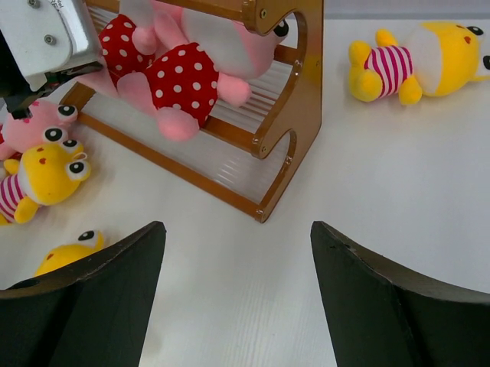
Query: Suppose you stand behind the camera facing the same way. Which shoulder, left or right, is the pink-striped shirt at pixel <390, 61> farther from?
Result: left
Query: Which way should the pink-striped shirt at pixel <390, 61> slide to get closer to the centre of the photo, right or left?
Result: left
